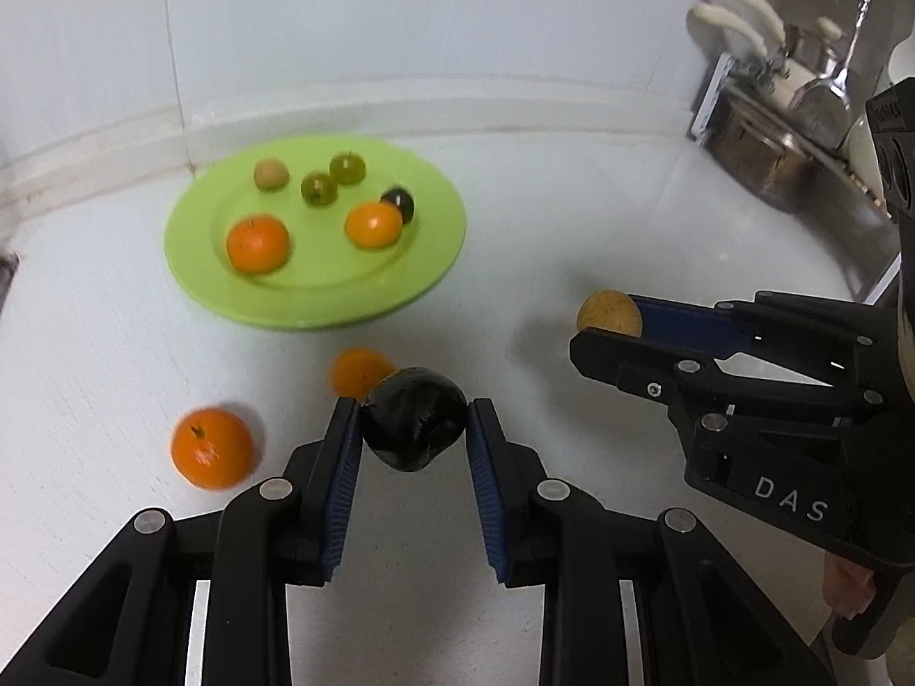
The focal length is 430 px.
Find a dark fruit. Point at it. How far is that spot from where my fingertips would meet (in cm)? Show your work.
Where the fingertips would meet: pixel (413, 413), depth ≈ 13.1 cm
Dark fruit: pixel (413, 428), depth ≈ 10.7 cm
Ahead = object depth − fingertip depth = 10.7 − 13.1 = -2.4 cm
Right of the fingertips ≈ 0.0 cm
Down from the fingertips ≈ -0.2 cm
Distance = √(ahead² + right² + down²) = √((-2.4)² + 0.0² + (-0.2)²) = 2.4 cm
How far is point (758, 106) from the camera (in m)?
0.412
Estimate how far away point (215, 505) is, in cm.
17.2
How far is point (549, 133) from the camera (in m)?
0.470
